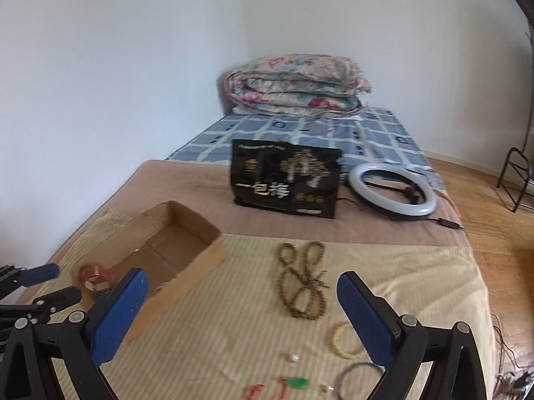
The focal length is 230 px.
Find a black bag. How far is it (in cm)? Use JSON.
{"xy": [272, 175], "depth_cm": 46.7}
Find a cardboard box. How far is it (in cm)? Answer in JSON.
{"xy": [171, 242], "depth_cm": 43.5}
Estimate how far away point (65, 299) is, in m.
0.147
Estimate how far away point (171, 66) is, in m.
0.754
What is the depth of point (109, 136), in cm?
58.4
